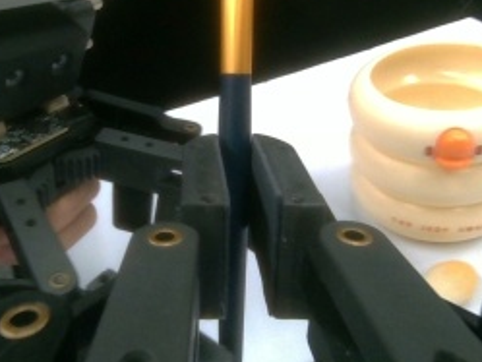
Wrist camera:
<question>In the real world, how wide is the small orange knob (centimetres)? Format: JSON</question>
<answer>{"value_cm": 2.0}</answer>
<question>How far from the camera would you say the cream holder at pixel (448, 175) is (centimetres)? Format: JSON</question>
<answer>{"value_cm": 22.9}</answer>
